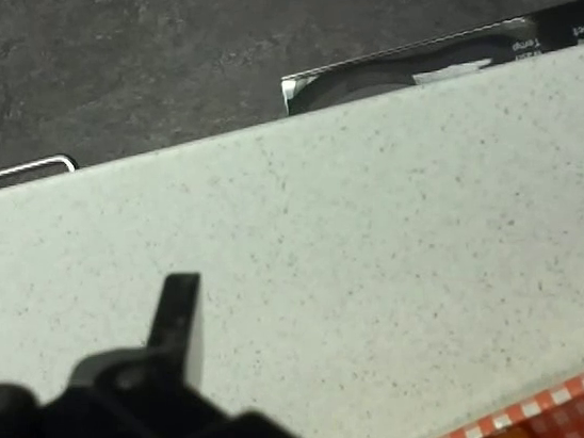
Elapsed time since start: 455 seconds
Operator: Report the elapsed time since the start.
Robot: 455 seconds.
Operator: Give the depth of the counter at (314, 245) relative to the camera. Measure in millimetres. Return JSON.
Robot: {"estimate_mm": 384}
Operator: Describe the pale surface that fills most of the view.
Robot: A pale countertop with dark speckles.
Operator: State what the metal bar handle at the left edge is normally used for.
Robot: Pulling open a drawer or door.
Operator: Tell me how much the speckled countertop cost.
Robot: I can't tell the countertop's price from a photo.
